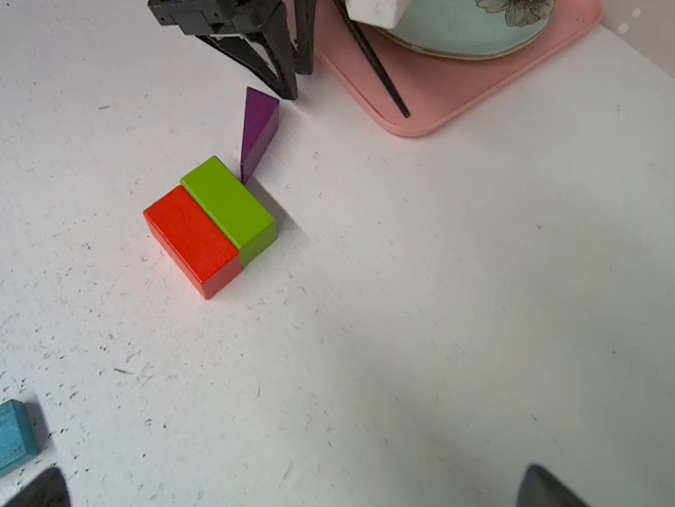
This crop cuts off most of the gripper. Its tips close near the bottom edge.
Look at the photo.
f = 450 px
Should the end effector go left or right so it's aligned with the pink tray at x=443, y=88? right
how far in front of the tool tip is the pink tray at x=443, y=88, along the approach 31.9 cm
